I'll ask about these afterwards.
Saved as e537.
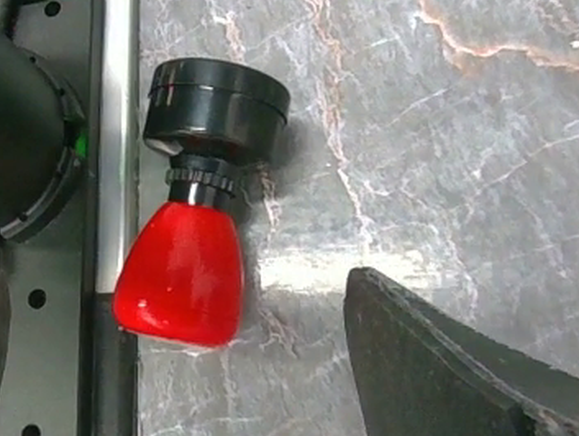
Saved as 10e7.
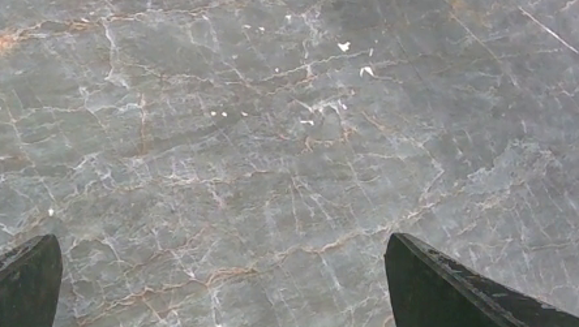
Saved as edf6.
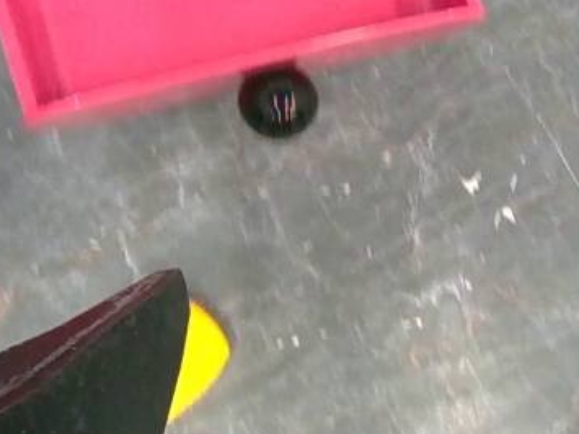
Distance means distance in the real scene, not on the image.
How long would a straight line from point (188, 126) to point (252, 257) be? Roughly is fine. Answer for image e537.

Best guess: 2 in.

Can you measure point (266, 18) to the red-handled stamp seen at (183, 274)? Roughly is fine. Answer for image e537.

About 4 in apart.

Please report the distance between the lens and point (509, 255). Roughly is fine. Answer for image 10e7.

Roughly 16 in from the viewpoint.

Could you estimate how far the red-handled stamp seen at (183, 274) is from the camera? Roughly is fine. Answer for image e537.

Depth: 7 in.

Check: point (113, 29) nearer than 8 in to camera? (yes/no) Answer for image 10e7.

no

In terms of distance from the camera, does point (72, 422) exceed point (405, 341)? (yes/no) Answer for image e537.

yes

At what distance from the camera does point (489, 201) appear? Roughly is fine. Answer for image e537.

8 in from the camera.

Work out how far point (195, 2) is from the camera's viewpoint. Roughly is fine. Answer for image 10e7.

I'd say 15 in.

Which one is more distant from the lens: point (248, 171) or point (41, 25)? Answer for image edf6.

I think point (248, 171).

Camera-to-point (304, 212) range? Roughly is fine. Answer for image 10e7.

I'd estimate 14 in.

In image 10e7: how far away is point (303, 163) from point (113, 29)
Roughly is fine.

About 6 in, straight-line.

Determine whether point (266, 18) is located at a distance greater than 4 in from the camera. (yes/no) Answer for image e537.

yes

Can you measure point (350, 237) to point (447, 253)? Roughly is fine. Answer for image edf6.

My estimate is 2 in.

